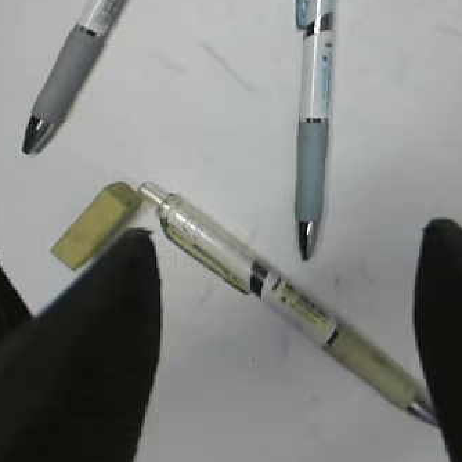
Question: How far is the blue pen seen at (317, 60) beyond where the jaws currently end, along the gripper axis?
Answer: Approximately 0.144 m.

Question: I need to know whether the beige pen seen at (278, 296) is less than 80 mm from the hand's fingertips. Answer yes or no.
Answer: No.

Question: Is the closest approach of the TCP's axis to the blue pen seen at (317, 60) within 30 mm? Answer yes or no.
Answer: Yes.

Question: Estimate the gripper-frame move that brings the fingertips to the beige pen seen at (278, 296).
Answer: 0.002 m left, 0.092 m down, 0.111 m forward.

